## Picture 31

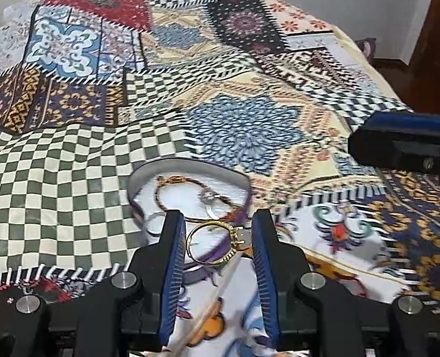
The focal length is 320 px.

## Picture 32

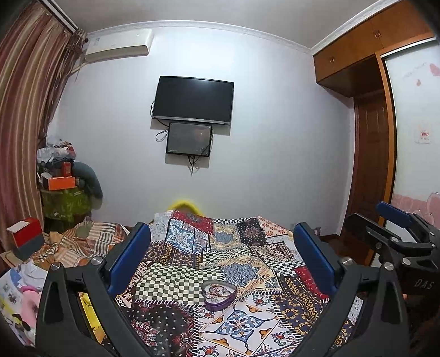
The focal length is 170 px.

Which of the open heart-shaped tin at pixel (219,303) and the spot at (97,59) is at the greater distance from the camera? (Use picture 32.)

the spot at (97,59)

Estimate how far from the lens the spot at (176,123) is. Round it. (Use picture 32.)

about 147 cm

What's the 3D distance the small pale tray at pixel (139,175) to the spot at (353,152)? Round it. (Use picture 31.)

about 18 cm

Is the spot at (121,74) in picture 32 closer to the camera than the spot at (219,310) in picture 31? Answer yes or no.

no

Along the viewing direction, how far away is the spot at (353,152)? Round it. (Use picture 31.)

about 13 cm

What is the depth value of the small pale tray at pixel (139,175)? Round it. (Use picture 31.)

about 26 cm

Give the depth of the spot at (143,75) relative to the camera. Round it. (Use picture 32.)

about 142 cm

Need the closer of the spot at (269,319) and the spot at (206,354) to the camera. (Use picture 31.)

the spot at (269,319)

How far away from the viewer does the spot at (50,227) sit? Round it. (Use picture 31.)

about 25 cm

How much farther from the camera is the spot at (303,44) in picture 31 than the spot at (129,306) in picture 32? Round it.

32 cm

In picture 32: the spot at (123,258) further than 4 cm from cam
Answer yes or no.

yes

